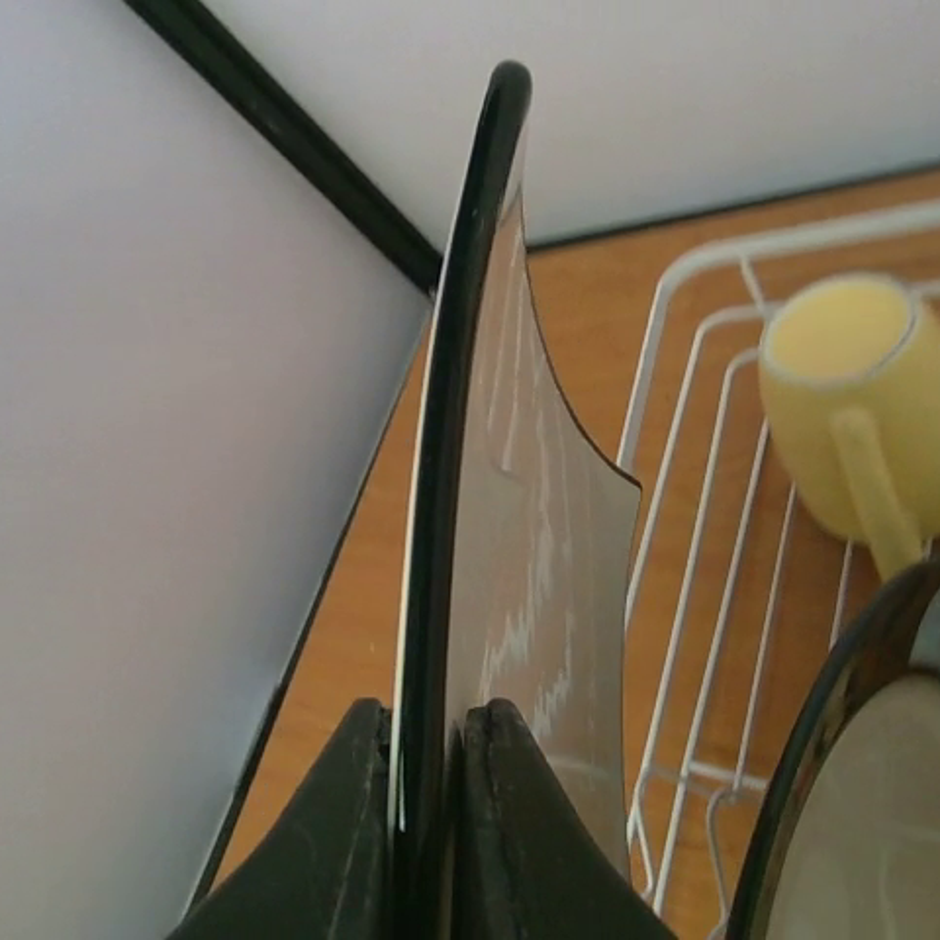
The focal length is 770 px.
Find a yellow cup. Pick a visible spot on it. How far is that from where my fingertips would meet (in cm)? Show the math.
Where the fingertips would meet: at (432, 727), depth: about 9.6 cm
Yellow cup: at (876, 402), depth: about 28.0 cm
Forward = object depth - fingertip depth = 28.0 - 9.6 = 18.4 cm
Right of the fingertips: about 16.6 cm
Down from the fingertips: about -5.6 cm
Total distance = sqrt(forward^2 + right^2 + down^2) = sqrt(18.4^2 + 16.6^2 + (-5.6)^2) = 25.4 cm
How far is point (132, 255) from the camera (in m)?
0.540
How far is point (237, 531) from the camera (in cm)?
60.7
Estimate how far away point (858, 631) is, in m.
0.159
